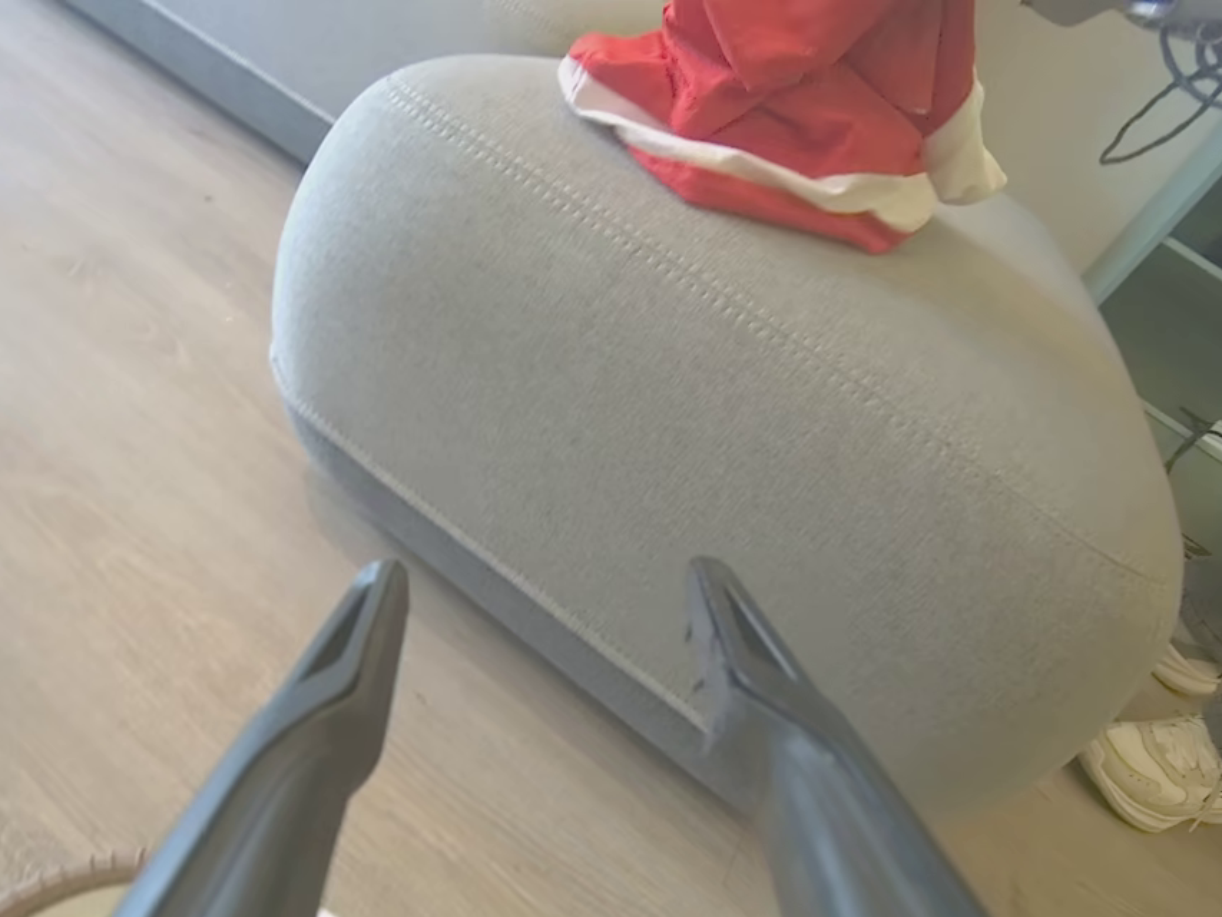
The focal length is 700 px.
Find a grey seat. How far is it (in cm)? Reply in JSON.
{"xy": [728, 431], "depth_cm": 35.6}
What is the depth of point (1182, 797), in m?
0.706
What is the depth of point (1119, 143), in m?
1.203
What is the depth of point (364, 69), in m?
0.826
